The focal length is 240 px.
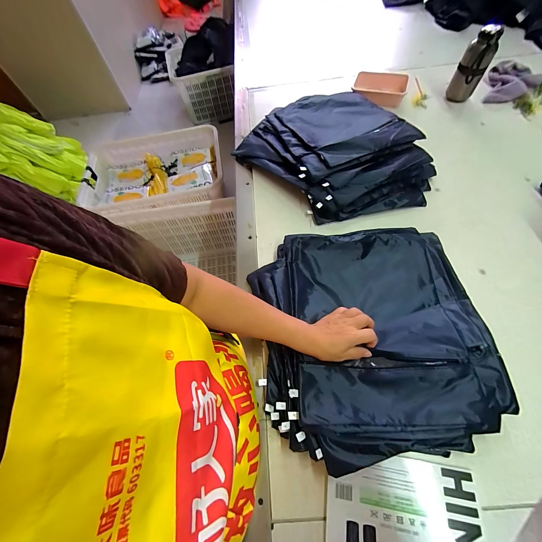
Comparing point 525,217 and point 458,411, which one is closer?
point 458,411

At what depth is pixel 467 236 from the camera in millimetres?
550

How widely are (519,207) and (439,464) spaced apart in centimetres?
59.3

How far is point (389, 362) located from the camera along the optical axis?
41.7cm

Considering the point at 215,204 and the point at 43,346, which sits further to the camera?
the point at 215,204

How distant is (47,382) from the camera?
14.1 centimetres

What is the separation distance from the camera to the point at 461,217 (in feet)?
1.908

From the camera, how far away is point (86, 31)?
70.07 inches

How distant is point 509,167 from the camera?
25.24 inches

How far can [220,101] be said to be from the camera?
2024mm

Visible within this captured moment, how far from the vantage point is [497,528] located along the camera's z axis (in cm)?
33.2

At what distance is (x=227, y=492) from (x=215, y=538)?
2.8 cm

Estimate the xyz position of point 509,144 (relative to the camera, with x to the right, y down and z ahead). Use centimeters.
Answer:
(66.8, -35.5, 68.5)

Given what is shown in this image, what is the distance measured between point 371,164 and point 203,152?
1.244m

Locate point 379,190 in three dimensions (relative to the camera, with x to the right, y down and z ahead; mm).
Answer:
(260, -193, 587)

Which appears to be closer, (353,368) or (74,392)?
(74,392)

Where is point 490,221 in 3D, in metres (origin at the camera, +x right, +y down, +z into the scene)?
(0.512, -0.115, 0.569)

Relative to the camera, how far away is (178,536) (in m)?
0.174

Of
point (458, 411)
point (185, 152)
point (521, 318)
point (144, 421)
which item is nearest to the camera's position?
point (144, 421)

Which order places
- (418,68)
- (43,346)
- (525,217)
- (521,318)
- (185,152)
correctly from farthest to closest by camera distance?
(185,152) → (418,68) → (525,217) → (521,318) → (43,346)

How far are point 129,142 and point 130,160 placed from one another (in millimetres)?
128

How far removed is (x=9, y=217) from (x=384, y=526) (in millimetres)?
543

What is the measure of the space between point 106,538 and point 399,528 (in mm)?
390
